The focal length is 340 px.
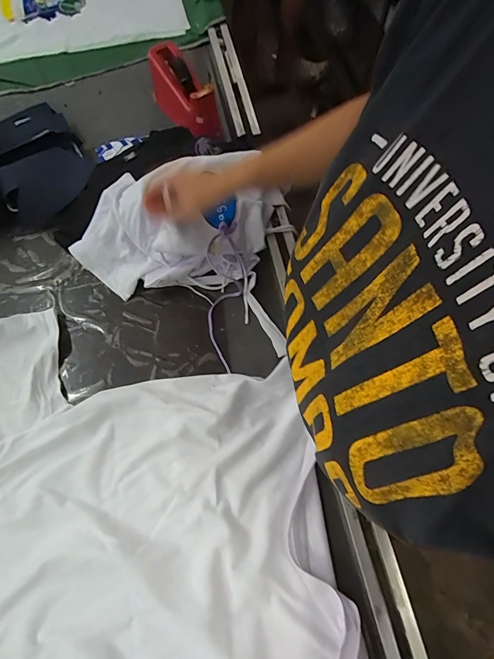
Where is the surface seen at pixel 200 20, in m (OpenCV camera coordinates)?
(-0.125, -0.829, 0.909)

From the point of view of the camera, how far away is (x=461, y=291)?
0.181 m

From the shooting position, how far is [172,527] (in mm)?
494

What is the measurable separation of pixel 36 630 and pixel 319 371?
1.752 ft

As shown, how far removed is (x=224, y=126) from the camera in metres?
0.740

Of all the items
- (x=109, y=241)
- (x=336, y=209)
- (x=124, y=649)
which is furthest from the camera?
(x=109, y=241)

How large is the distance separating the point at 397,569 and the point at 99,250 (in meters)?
0.688

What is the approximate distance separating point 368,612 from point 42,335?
2.155ft

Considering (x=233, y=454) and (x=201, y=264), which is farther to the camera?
(x=201, y=264)

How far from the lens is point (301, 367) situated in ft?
1.074

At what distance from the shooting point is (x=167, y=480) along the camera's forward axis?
51.6 cm

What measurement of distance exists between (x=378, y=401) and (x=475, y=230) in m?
0.115

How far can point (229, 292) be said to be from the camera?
0.623 metres

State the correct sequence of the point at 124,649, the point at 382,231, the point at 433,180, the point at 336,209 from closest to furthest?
the point at 433,180, the point at 382,231, the point at 336,209, the point at 124,649

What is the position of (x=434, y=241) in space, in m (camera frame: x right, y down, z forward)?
(0.107, -0.050, 0.193)

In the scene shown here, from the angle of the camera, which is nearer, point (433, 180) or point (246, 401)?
point (433, 180)

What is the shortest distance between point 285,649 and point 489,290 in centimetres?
53.5

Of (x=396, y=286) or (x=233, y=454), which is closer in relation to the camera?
(x=396, y=286)

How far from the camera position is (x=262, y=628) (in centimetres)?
46.1

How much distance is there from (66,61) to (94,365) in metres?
0.816

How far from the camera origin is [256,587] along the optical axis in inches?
18.26

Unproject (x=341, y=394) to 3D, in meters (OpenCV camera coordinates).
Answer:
(0.070, 0.048, 0.252)

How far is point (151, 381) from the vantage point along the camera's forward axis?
1.880ft
